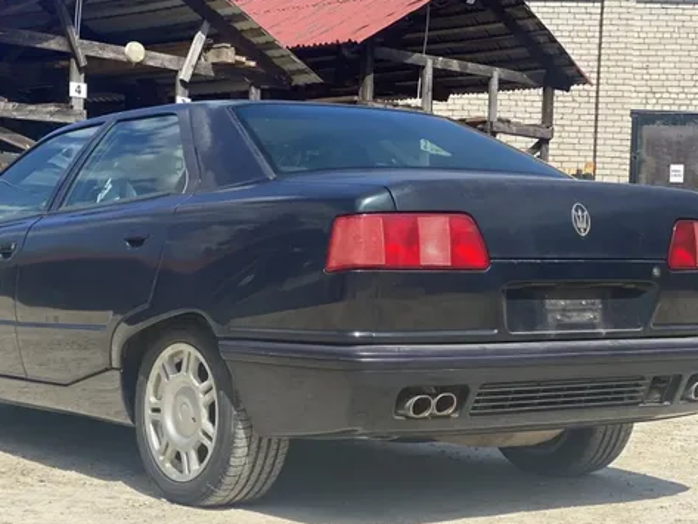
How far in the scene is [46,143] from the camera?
599 centimetres

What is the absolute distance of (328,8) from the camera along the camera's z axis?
17223mm

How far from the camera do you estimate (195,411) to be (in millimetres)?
4705

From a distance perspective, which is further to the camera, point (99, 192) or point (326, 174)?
point (99, 192)

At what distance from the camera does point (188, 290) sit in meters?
4.59

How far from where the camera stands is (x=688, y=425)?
7279 mm

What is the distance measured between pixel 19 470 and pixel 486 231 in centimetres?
242

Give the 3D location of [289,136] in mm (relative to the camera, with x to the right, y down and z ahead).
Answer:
(-219, -466, 4976)

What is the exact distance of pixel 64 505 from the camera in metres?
4.82

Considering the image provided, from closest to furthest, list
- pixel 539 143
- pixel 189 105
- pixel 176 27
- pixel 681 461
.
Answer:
pixel 189 105
pixel 681 461
pixel 176 27
pixel 539 143

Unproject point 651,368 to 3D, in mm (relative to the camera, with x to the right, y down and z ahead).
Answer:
(1028, 361, 4606)

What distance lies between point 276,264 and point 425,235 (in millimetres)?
489

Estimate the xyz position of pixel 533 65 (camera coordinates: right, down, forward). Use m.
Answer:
(2.48, -2.64, 18.16)

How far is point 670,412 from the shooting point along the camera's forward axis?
478 cm

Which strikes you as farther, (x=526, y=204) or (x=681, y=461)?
(x=681, y=461)

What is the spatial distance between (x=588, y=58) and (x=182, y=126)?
17036mm

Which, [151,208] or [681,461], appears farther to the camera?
[681,461]

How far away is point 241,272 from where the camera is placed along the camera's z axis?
440cm

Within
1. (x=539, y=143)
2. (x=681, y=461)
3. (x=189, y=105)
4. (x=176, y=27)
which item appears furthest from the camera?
(x=539, y=143)

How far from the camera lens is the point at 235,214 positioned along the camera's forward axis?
14.8ft

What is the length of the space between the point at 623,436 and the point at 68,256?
7.62ft

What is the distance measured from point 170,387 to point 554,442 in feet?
5.46

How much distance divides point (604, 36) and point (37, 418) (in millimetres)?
15954
